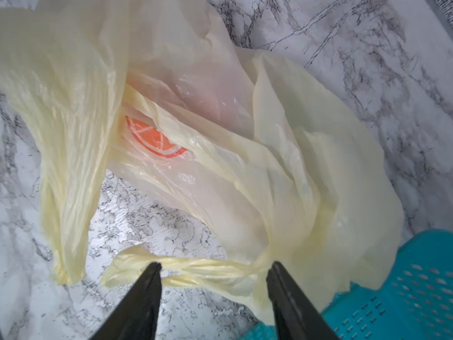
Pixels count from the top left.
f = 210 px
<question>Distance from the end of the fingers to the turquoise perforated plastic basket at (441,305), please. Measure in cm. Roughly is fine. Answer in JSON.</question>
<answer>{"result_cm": 27}</answer>
